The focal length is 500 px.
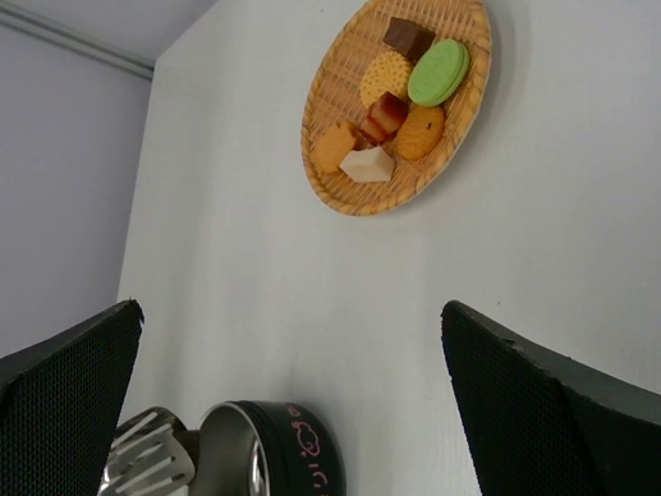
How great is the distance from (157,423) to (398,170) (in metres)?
0.242

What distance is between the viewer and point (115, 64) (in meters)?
0.876

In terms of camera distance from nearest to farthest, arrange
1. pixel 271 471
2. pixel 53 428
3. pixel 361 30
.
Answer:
pixel 53 428, pixel 271 471, pixel 361 30

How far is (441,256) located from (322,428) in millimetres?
157

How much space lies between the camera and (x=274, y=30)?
0.555 meters

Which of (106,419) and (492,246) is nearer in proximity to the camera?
(106,419)

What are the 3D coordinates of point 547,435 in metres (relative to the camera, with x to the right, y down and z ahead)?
(0.038, 0.033, 0.090)

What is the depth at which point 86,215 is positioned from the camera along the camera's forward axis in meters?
0.842

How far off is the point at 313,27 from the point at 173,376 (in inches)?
16.61

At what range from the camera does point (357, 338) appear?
0.369 metres

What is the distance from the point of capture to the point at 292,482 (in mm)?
327

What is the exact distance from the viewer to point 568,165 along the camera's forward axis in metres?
0.274

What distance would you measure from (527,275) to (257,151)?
13.16 inches

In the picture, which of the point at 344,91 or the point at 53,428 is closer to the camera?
the point at 53,428

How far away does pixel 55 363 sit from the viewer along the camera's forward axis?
0.312ft

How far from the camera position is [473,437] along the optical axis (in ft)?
0.413

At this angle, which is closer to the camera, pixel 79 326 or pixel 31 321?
pixel 79 326

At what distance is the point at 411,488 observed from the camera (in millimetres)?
311

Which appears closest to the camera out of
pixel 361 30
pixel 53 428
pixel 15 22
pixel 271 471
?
pixel 53 428

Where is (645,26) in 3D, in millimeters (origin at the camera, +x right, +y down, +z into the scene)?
(157, -111, 257)

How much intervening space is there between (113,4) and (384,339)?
2.310 ft

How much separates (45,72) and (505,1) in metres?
0.779

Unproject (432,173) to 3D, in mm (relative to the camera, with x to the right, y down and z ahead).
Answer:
(63, -46, 315)
